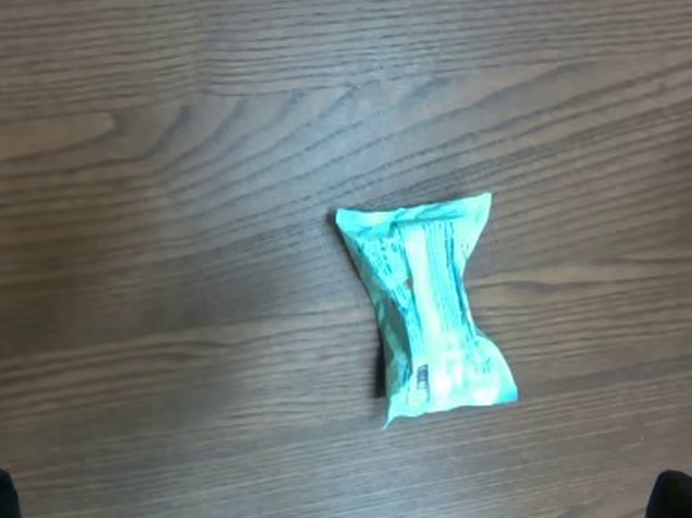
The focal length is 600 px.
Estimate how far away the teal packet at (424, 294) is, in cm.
34.6
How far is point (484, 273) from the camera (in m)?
0.364
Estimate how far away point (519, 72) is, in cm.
34.8
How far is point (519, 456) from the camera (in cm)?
38.6
